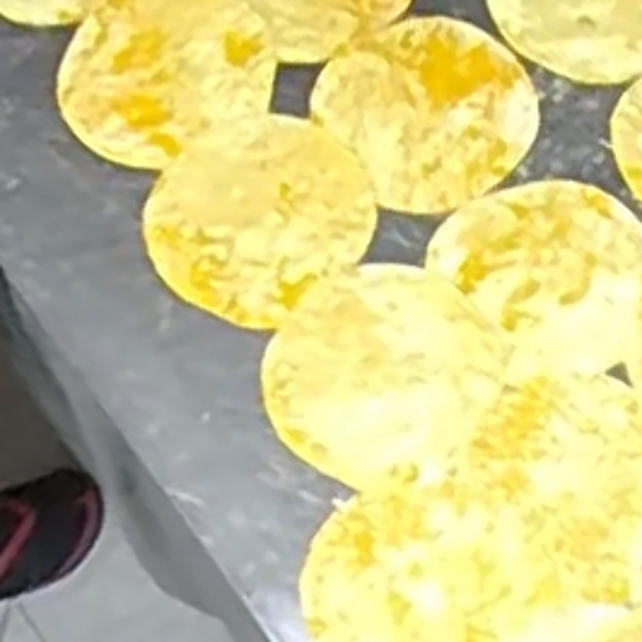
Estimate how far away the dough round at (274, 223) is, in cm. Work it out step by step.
Endpoints: (170, 290), (348, 148)
True span ≈ 8.7 cm
Apparent span = √((348 − 170)² + (290 − 148)²) = 228 px
Focal length ≈ 1470 px
Distance = focal length × true span / apparent span = 1470 × 8.7 / 228 = 56.1 cm
